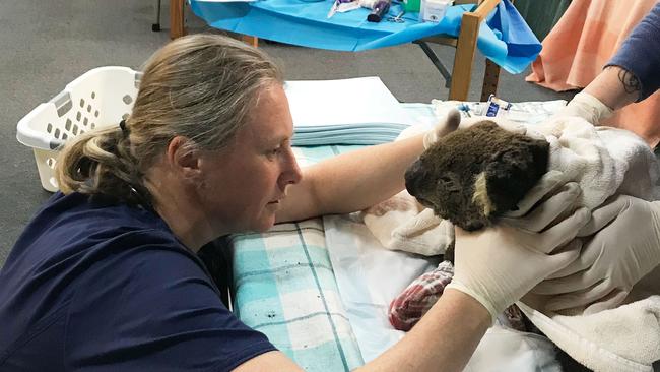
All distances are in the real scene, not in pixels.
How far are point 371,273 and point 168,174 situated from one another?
1.50ft

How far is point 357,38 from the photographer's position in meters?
2.29

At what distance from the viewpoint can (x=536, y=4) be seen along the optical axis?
367cm

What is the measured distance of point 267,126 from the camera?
97 centimetres

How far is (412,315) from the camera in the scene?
3.64 feet

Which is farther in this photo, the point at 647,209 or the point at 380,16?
the point at 380,16

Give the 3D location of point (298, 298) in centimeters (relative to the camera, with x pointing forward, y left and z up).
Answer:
(114, 6, -20)

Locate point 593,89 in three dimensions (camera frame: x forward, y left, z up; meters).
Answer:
(1.34, -0.55, 0.20)

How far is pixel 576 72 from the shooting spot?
3164mm

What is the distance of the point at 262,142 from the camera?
0.97 metres

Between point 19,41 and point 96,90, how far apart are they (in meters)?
1.74

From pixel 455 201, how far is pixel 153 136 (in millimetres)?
464

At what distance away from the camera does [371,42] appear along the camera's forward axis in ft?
7.43

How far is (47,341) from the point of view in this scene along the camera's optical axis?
820 millimetres

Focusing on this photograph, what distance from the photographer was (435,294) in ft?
3.61

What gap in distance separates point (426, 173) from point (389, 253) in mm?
312

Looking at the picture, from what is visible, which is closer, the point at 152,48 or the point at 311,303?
the point at 311,303

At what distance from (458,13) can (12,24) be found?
2.79 meters

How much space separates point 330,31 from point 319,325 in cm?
149

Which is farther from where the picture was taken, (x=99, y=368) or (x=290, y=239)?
(x=290, y=239)

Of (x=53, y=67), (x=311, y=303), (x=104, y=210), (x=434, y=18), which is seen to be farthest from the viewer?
(x=53, y=67)

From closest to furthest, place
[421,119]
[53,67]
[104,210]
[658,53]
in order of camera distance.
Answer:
[104,210] < [658,53] < [421,119] < [53,67]

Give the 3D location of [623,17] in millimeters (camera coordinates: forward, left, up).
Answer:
(2855, -1314, 751)
